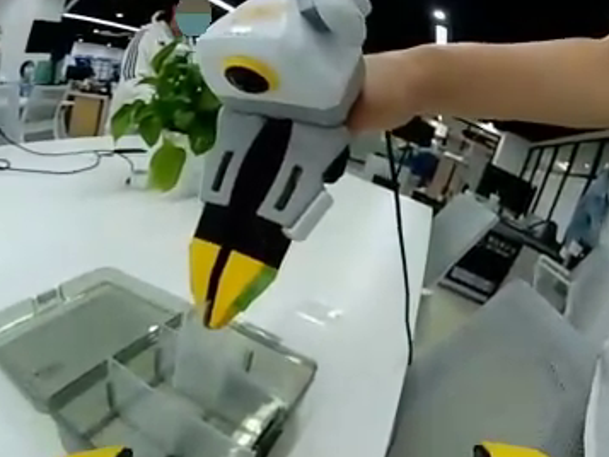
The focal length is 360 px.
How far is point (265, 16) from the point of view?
0.145 meters

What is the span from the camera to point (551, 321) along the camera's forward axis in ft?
0.818

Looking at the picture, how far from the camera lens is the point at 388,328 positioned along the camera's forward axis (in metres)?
0.453

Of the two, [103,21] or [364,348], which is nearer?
[364,348]

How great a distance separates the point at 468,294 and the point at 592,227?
1333mm

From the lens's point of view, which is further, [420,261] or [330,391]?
[420,261]

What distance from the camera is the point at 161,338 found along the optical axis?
25.2 centimetres

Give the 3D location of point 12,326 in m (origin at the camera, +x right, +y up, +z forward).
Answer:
(-0.236, -0.066, 0.212)

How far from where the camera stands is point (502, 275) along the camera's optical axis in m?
2.906

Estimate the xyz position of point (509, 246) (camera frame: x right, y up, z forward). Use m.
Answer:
(1.800, -0.090, 2.816)

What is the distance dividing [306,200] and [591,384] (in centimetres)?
21.9

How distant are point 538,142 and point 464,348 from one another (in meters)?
6.540

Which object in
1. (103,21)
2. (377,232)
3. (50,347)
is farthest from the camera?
(103,21)

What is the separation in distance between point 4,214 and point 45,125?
259.1 centimetres

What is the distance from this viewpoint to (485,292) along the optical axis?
2987 millimetres

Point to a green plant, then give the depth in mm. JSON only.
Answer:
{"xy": [173, 109], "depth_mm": 637}

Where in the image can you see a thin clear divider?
(195,370)

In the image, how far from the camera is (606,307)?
1640mm

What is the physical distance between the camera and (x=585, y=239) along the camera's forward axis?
2.208 m
